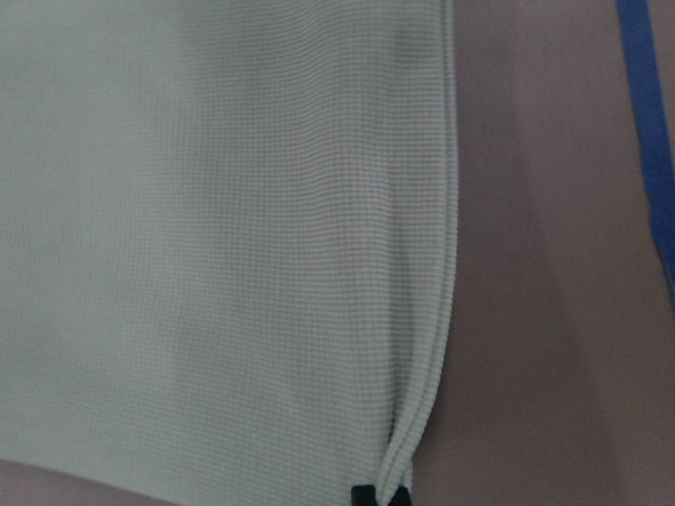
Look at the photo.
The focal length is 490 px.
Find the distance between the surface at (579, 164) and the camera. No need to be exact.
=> 0.18 m
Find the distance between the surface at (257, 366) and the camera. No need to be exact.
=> 0.19 m
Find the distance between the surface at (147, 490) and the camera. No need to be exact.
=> 0.20 m
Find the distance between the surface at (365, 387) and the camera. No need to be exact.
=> 0.17 m
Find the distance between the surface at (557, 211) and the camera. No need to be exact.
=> 0.18 m
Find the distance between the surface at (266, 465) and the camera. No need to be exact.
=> 0.18 m
